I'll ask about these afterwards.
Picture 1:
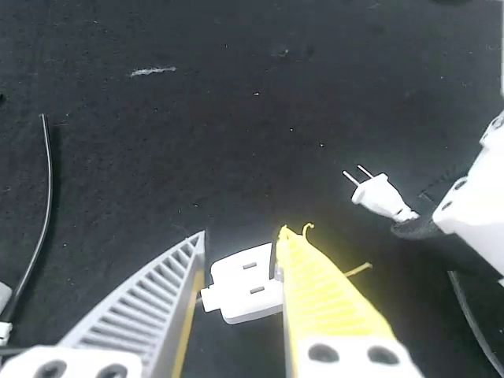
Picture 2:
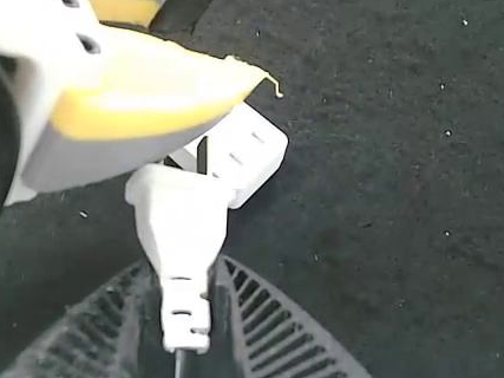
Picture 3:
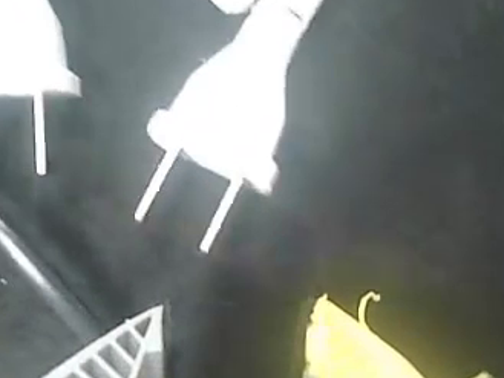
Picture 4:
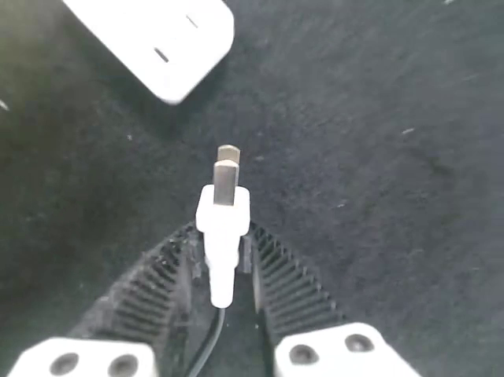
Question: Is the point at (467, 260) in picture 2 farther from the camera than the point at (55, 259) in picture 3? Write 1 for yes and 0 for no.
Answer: 1

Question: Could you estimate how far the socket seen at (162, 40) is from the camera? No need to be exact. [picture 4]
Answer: Around 4 inches.

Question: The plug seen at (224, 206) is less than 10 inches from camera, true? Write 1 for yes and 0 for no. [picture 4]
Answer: 1

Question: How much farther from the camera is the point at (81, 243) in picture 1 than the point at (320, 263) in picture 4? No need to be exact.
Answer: 2 inches.

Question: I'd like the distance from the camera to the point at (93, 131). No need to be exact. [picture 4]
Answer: Around 5 inches.

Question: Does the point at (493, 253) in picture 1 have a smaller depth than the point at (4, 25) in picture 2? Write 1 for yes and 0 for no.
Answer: 0

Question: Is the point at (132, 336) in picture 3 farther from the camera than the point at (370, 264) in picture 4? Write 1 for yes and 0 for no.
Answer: 0

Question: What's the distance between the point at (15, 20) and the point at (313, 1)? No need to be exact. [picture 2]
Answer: Around 8 inches.

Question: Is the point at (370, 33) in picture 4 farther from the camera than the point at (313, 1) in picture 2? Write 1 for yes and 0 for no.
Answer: 0

